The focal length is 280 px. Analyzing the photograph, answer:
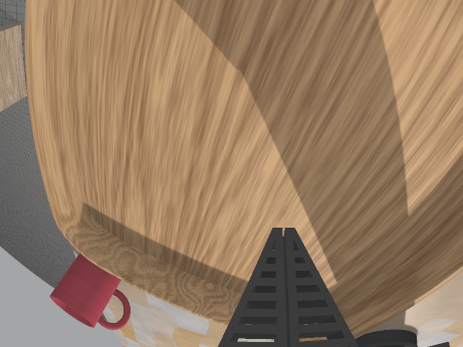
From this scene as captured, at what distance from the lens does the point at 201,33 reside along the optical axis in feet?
0.423

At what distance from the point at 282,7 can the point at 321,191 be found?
10.8cm

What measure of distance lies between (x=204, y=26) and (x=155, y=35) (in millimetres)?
30

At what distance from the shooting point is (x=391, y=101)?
0.120 metres

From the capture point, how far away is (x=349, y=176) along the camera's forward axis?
0.153 meters

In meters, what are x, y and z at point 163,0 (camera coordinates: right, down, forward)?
(-0.038, -0.088, 0.123)

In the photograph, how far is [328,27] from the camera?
110 mm

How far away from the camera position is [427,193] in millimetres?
142

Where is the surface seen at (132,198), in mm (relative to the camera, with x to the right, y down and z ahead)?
(-82, 21, 224)

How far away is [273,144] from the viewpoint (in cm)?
15.6

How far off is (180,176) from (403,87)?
0.148m

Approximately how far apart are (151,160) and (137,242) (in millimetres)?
114

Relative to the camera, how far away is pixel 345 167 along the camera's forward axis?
150mm

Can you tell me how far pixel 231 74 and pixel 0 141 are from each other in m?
2.479

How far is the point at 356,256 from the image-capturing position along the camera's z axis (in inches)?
7.54

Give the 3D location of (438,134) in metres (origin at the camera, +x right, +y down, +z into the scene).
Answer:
(0.110, -0.019, 0.120)

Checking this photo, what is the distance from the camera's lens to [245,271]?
0.241m
